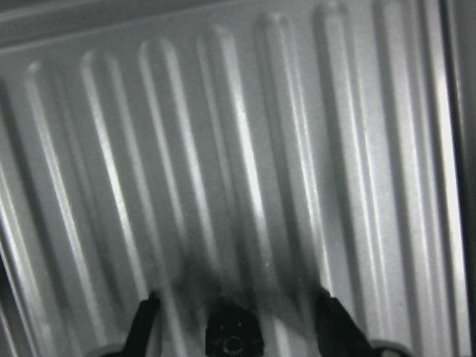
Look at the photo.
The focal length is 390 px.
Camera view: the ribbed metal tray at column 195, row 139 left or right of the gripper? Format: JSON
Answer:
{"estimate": "left"}
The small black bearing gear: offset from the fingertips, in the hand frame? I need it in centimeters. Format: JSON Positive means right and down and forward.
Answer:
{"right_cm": -0.3, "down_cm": 0.0, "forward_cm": -1.7}
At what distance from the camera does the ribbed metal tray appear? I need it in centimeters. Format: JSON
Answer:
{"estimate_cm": 13.9}
